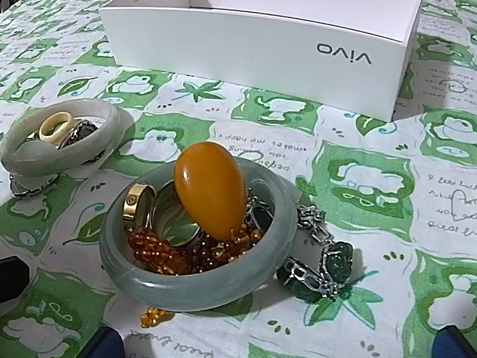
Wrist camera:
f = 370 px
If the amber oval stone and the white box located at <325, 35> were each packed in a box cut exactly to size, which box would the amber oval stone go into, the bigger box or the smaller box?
the smaller box
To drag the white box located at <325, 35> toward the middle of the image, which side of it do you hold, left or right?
left
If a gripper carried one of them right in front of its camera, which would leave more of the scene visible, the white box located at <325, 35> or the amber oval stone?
the amber oval stone
